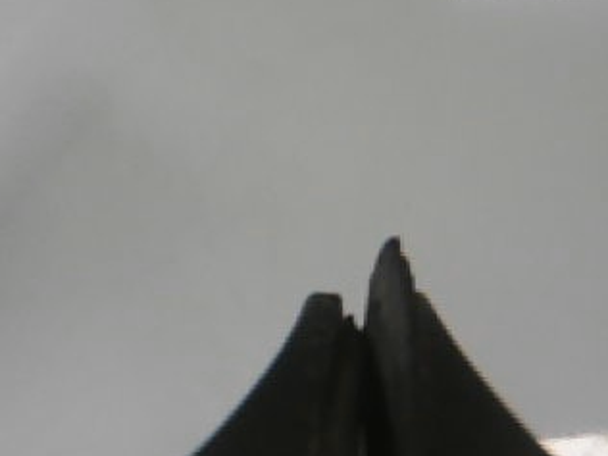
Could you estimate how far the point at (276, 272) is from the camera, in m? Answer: 0.437
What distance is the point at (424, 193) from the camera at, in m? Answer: 0.442
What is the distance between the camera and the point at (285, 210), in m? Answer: 0.445
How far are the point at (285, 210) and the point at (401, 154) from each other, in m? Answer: 0.061
